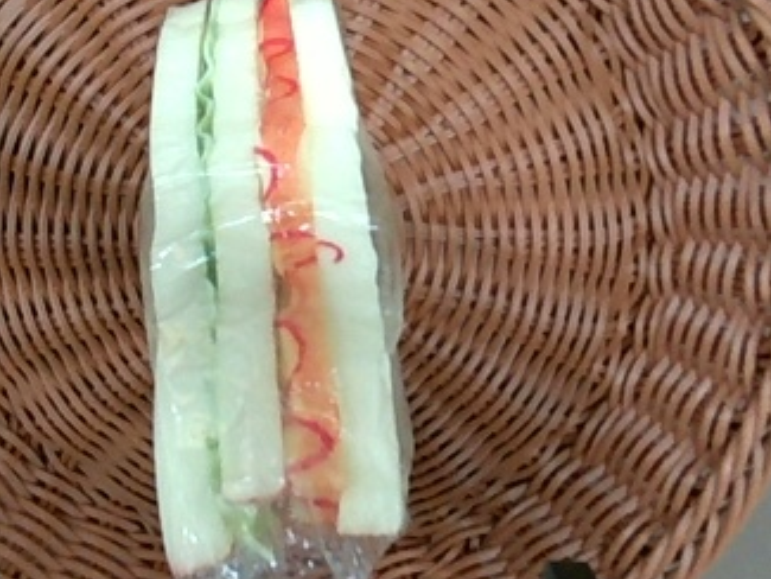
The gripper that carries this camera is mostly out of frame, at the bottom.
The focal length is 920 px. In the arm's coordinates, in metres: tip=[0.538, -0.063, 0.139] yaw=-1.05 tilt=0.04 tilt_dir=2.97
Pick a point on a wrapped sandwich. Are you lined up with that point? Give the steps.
Wrapped sandwich: at (274, 281)
Going straight down, the gripper lands at: (283, 541)
Gap right in the picture ≈ -0.003 m
Gap up in the picture ≈ 0.045 m
Picture right, in the arm's axes = (cos(yaw), sin(yaw)) = (cos(-1.05), sin(-1.05)) = (0.498, -0.867)
Picture up, in the arm's axes = (-sin(yaw), cos(yaw)) = (0.867, 0.498)
Move = gap right × picture right + gap up × picture up = -0.003 × (0.498, -0.867) + 0.045 × (0.867, 0.498) = (0.038, 0.025) m
New position = tip + move = (0.538, -0.063) + (0.038, 0.025) = (0.576, -0.038) m
Length of the move = √(0.038² + 0.025²) = 0.045 m
Lined up (within 0.02 m)? 0.045 ≥ 0.02, so no
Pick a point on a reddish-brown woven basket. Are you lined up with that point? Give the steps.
Reddish-brown woven basket: at (625, 174)
Going straight down, the gripper lands at: (283, 541)
Gap right in the picture ≈ 0.093 m
Gap up in the picture ≈ 0.060 m
Picture right, in the arm's axes = (cos(yaw), sin(yaw)) = (cos(-1.05), sin(-1.05)) = (0.498, -0.867)
Picture up, in the arm's axes = (-sin(yaw), cos(yaw)) = (0.867, 0.498)
Move = gap right × picture right + gap up × picture up = 0.093 × (0.498, -0.867) + 0.060 × (0.867, 0.498) = (0.098, -0.051) m
New position = tip + move = (0.538, -0.063) + (0.098, -0.051) = (0.636, -0.114) m
Length of the move = √(0.098² + (-0.051)²) = 0.110 m
Lined up (within 0.02 m)? 0.110 ≥ 0.02, so no
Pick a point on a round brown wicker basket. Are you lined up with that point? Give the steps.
Round brown wicker basket: at (648, 126)
Going straight down, the gripper lands at: (283, 541)
Gap right in the picture ≈ 0.099 m
Gap up in the picture ≈ 0.075 m
Picture right, in the arm's axes = (cos(yaw), sin(yaw)) = (cos(-1.05), sin(-1.05)) = (0.498, -0.867)
Picture up, in the arm's axes = (-sin(yaw), cos(yaw)) = (0.867, 0.498)
Move = gap right × picture right + gap up × picture up = 0.099 × (0.498, -0.867) + 0.075 × (0.867, 0.498) = (0.114, -0.048) m
New position = tip + move = (0.538, -0.063) + (0.114, -0.048) = (0.652, -0.111) m
Length of the move = √(0.114² + (-0.048)²) = 0.124 m
Lined up (within 0.02 m)? 0.124 ≥ 0.02, so no
